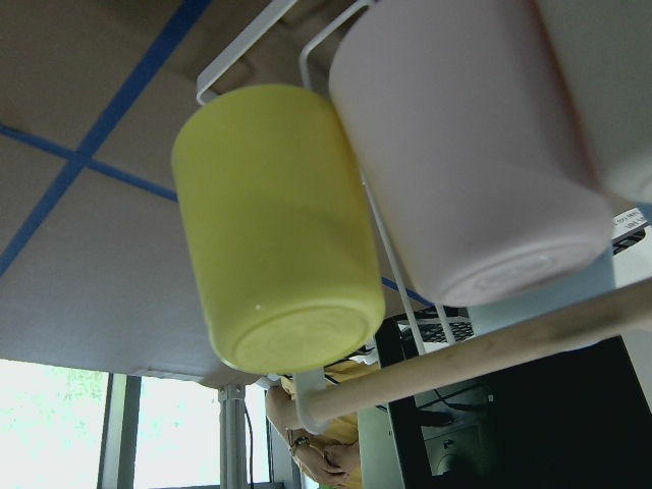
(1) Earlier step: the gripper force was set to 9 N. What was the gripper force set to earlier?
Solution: The gripper force was set to 9 N.
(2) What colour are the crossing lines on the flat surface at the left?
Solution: Blue
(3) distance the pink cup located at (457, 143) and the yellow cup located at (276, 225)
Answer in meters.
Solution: 0.057 m
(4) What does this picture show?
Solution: It shows colourful cups on a white wire rack with a wooden rod, with a person's arms and bright windows in the background.
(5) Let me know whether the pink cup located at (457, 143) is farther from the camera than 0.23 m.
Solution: no
